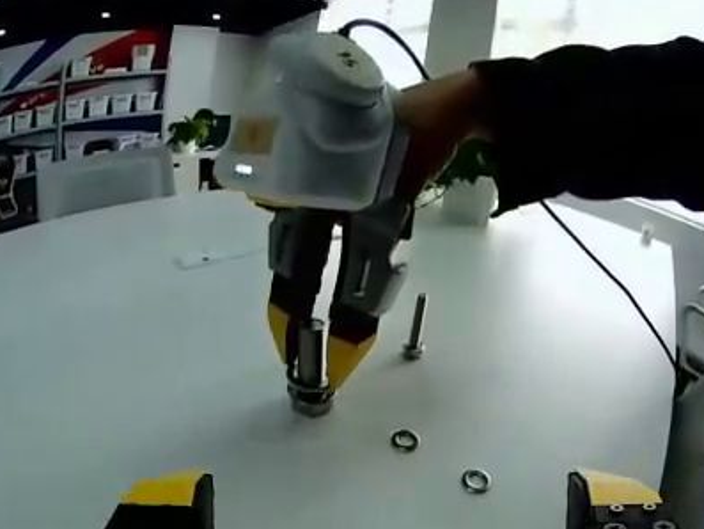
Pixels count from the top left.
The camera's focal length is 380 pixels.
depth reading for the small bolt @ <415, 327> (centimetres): 32
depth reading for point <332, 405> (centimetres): 26
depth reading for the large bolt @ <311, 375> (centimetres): 24
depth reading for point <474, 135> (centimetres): 22
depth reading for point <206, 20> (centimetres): 431
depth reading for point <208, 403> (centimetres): 25
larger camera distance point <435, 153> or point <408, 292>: point <408, 292>
